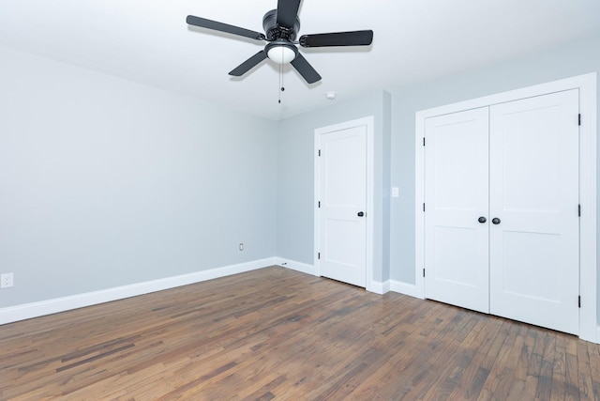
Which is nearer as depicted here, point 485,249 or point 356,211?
point 485,249

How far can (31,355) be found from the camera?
6.97 ft

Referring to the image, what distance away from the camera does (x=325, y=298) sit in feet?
11.0

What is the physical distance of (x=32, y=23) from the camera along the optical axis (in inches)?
88.2

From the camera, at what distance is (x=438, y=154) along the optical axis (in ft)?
10.5

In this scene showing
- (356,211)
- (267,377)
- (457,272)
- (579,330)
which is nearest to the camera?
(267,377)

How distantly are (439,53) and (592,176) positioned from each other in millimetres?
1627

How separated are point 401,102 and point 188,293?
3504mm

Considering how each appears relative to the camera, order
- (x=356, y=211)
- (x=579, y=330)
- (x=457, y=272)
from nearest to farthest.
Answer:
(x=579, y=330) < (x=457, y=272) < (x=356, y=211)

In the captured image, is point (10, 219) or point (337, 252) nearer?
point (10, 219)

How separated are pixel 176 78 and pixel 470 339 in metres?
3.88

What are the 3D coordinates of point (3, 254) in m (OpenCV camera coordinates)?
(-2.73, 0.49, 2.62)

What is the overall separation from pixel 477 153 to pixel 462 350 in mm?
1878

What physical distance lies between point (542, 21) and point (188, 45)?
282cm

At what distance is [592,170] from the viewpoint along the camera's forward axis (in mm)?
2338

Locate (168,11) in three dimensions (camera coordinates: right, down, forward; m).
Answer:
(-0.96, -1.37, 2.07)

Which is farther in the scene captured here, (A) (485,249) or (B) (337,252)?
(B) (337,252)

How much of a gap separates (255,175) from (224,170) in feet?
1.86

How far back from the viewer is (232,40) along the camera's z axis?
2430 millimetres

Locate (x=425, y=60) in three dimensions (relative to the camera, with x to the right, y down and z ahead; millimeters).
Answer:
(1212, -1352, 2764)

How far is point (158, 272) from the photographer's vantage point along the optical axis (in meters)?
3.59

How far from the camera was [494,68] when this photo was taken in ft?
9.26

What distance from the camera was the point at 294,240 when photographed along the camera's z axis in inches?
183
